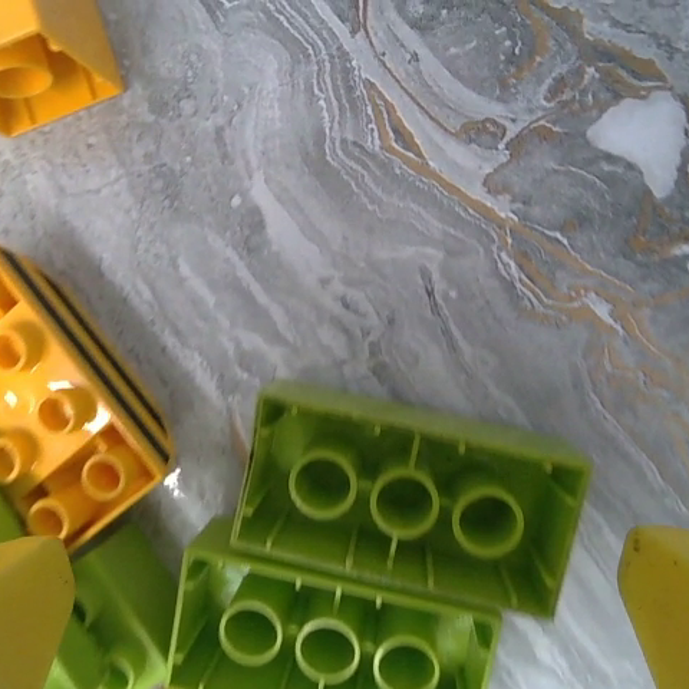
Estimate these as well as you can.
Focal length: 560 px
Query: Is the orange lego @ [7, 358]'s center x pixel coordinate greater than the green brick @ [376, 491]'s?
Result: No
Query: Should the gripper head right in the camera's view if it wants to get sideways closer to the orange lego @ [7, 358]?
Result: No
